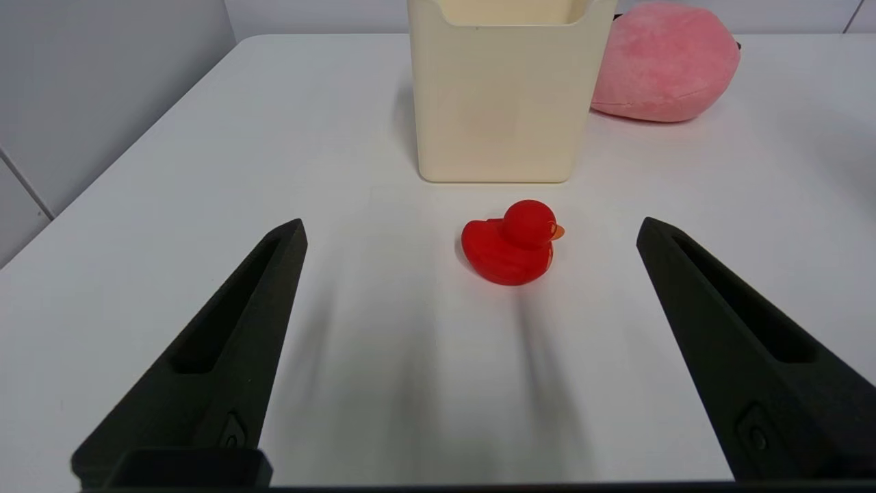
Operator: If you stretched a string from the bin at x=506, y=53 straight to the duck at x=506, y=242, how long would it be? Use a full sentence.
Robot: The vector from the bin at x=506, y=53 to the duck at x=506, y=242 has a length of 108mm.
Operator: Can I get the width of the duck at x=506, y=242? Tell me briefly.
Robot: The duck at x=506, y=242 is roughly 53mm across.
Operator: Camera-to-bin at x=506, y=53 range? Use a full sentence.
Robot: The camera sees the bin at x=506, y=53 at a depth of 250mm.
